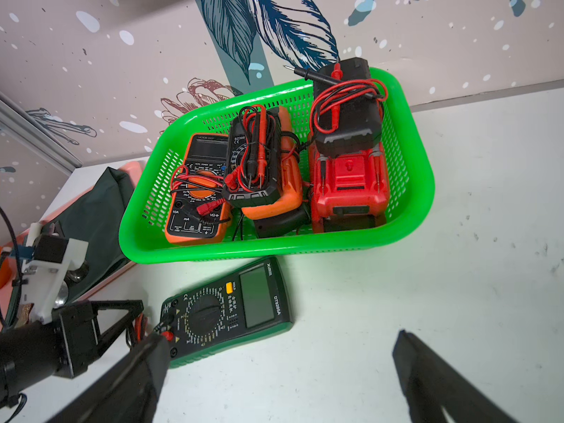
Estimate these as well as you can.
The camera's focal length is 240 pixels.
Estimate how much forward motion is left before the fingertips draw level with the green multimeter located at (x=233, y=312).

Only counting the approach direction, the green multimeter located at (x=233, y=312) is forward of the fingertip plane by 142 millimeters.

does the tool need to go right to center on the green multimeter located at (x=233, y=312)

No

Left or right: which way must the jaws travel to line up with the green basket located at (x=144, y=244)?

From the hand's current position, the green basket located at (x=144, y=244) is to the left.

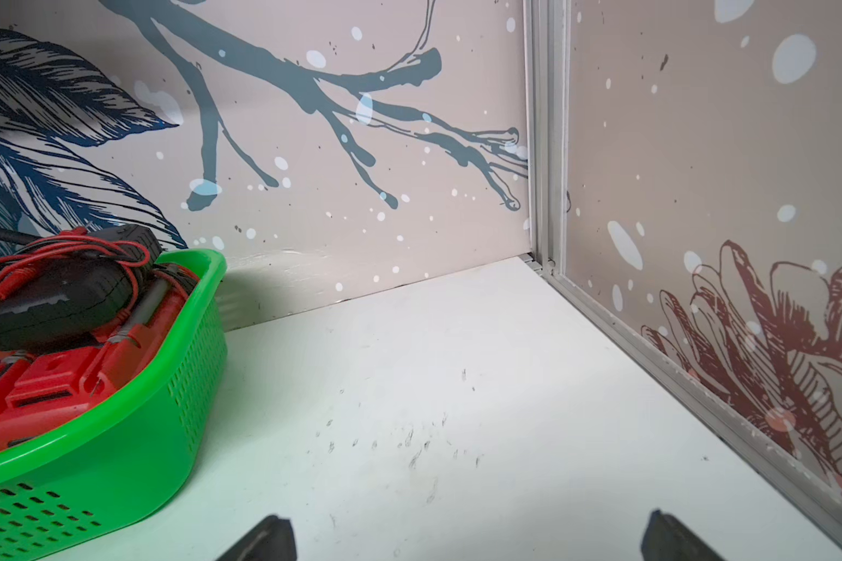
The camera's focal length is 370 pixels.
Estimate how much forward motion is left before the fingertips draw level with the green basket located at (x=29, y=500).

Only counting the approach direction, the green basket located at (x=29, y=500) is forward of the fingertip plane by 70 millimeters.

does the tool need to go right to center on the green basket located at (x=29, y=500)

No

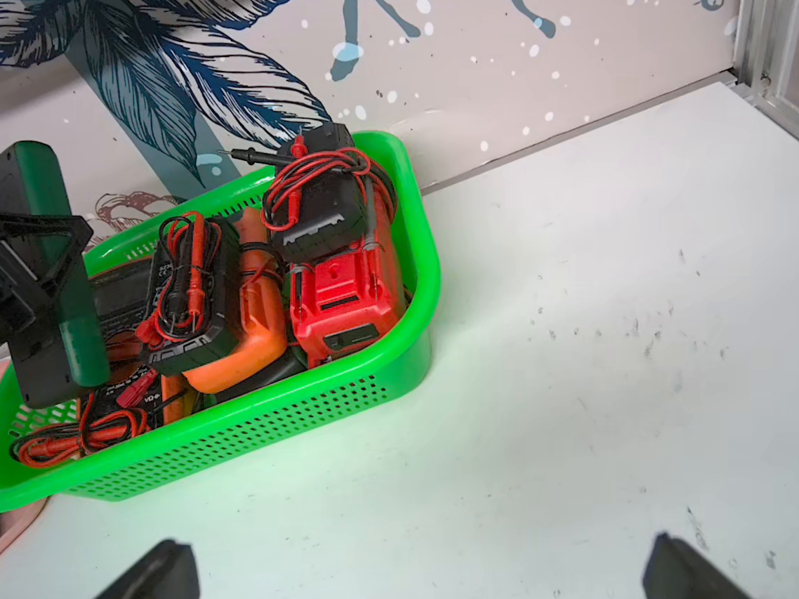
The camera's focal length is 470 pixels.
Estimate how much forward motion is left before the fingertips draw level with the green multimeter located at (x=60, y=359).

Only counting the approach direction, the green multimeter located at (x=60, y=359) is forward of the fingertip plane by 192 millimeters.

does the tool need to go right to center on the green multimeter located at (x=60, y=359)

No

